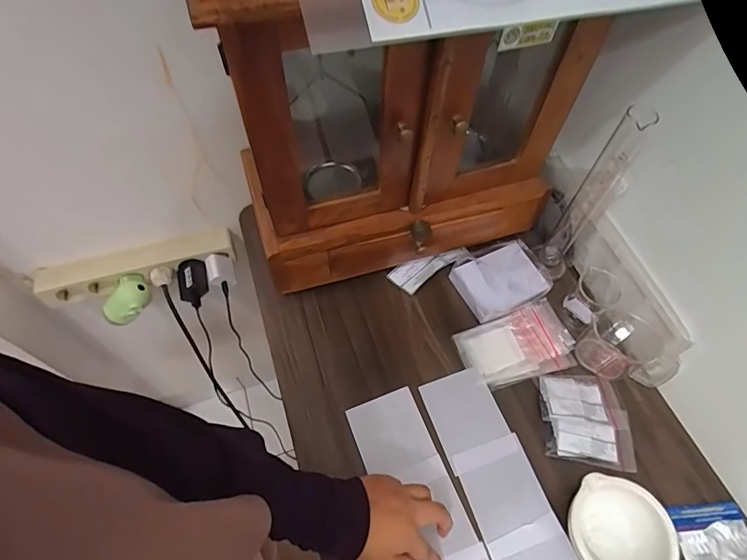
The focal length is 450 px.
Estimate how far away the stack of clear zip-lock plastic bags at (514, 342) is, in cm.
58.0
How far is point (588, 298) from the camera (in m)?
0.566
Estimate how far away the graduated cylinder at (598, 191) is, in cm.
55.6
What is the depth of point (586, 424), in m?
0.521
